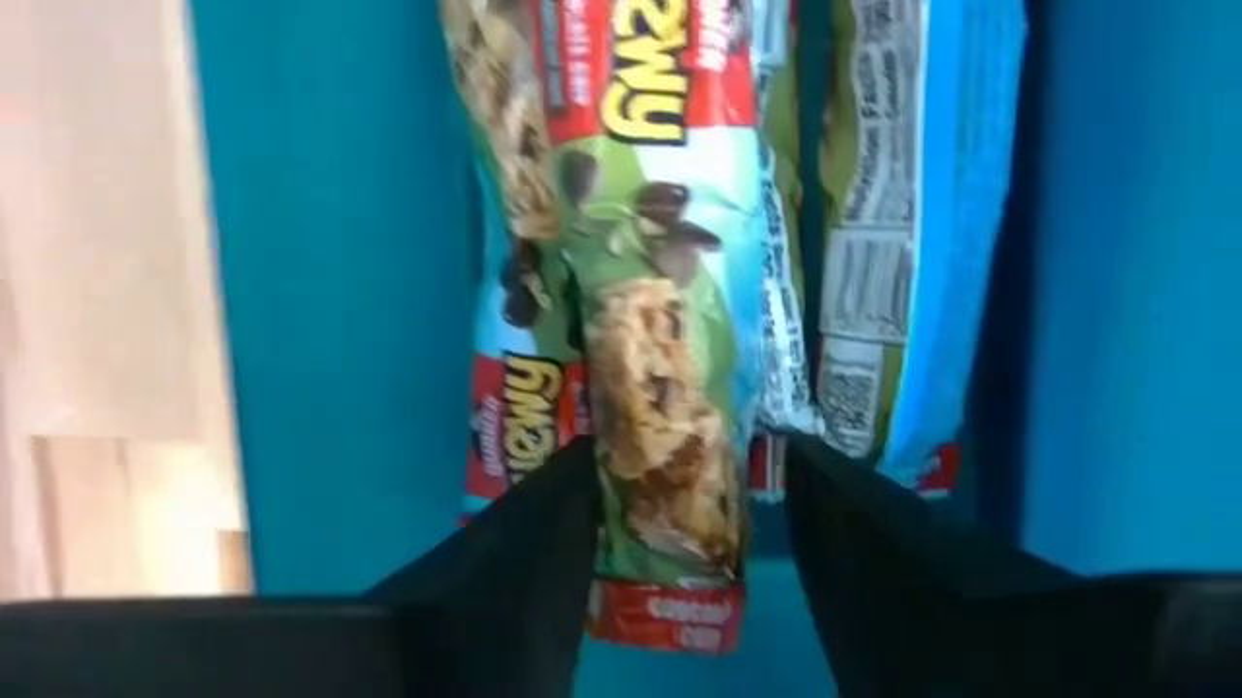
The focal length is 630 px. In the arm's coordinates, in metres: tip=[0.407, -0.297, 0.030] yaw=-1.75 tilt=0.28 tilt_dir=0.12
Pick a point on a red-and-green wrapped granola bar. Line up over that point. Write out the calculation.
Red-and-green wrapped granola bar: pixel (651, 390)
Going straight down, the gripper lands at: (693, 457)
Gap right in the picture ≈ -0.006 m
Gap up in the picture ≈ 0.013 m
Picture right, in the arm's axes = (cos(yaw), sin(yaw)) = (cos(-1.75), sin(-1.75)) = (-0.178, -0.984)
Picture up, in the arm's axes = (-sin(yaw), cos(yaw)) = (0.984, -0.178)
Move = gap right × picture right + gap up × picture up = -0.006 × (-0.178, -0.984) + 0.013 × (0.984, -0.178) = (0.014, 0.004) m
Goal = tip + move = (0.407, -0.297) + (0.014, 0.004) = (0.421, -0.293) m
Length of the move = √(0.014² + 0.004²) = 0.015 m
Lined up before the move (within 0.02 m)? 0.015 < 0.02, so yes
